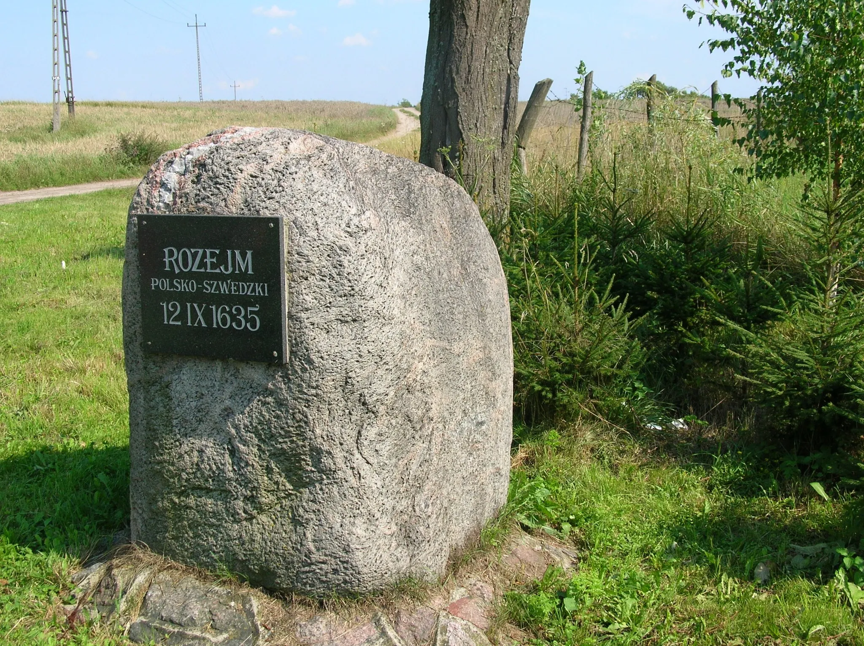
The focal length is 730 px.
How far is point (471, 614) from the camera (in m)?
2.79
